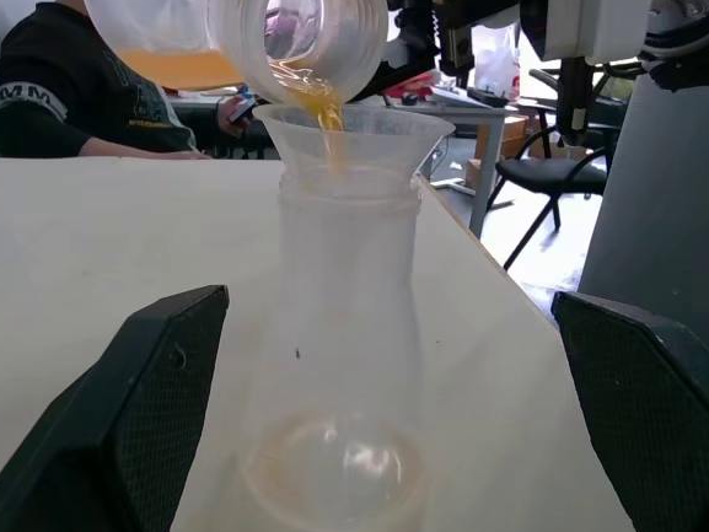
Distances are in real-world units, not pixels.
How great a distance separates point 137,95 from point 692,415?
1084 mm

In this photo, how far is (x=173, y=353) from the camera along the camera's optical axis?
72 mm

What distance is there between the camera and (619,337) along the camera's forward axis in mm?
77

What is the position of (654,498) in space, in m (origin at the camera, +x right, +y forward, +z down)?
(0.043, 0.067, 0.033)

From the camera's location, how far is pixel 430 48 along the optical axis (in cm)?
19.1

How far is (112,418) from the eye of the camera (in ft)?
0.188

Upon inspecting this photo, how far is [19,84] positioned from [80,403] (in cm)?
100.8

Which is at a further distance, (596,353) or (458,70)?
(458,70)

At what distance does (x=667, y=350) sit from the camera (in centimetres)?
6.8

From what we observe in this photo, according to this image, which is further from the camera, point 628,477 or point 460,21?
point 460,21

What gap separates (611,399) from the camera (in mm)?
78

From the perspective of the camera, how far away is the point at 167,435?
0.070 meters

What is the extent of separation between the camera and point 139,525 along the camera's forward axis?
0.203ft

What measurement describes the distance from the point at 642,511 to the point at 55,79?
1055 mm

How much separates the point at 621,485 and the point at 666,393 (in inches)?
0.78

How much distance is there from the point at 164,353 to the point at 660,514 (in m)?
0.073

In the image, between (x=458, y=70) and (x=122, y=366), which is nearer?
(x=122, y=366)

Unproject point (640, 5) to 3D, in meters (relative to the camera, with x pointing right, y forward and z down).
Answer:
(0.086, 0.145, -0.078)

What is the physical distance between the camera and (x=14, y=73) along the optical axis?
0.856 m

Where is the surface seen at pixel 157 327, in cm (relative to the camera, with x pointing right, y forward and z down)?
(-2.9, 7.1, 0.9)

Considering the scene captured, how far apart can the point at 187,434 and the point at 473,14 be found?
0.524ft
